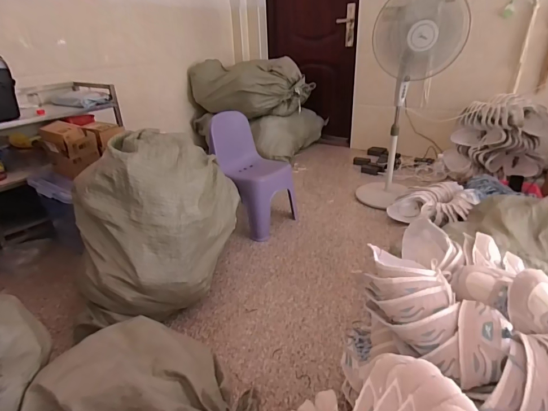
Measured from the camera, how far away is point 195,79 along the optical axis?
2365 millimetres

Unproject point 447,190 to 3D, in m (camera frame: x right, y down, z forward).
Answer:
(0.896, -0.077, 1.805)

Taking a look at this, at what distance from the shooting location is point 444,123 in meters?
2.386

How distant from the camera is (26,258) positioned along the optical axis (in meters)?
1.381

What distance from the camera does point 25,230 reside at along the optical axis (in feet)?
4.926

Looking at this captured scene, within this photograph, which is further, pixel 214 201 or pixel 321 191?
pixel 321 191

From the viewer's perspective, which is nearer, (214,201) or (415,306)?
(415,306)

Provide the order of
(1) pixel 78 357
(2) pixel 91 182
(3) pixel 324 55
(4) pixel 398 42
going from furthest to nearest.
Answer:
(3) pixel 324 55 → (4) pixel 398 42 → (2) pixel 91 182 → (1) pixel 78 357

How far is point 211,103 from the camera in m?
2.392

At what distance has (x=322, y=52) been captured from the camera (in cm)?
270.2

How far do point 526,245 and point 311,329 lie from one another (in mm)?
808

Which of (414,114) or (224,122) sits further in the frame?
(414,114)

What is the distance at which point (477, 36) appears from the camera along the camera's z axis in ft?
7.029

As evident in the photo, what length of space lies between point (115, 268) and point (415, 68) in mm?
2184

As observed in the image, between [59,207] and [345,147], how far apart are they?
2.023 m

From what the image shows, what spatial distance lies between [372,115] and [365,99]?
0.127 meters

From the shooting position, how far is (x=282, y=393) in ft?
3.297

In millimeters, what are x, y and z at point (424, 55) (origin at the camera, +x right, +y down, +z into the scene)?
(971, -965, 2255)

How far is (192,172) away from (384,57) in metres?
1.083

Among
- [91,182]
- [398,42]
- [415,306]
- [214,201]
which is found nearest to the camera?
[415,306]

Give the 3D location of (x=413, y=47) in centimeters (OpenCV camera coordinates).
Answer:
(61.8, -70.2, 155.2)

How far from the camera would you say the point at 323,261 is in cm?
153.4

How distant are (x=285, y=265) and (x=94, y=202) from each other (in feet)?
2.575
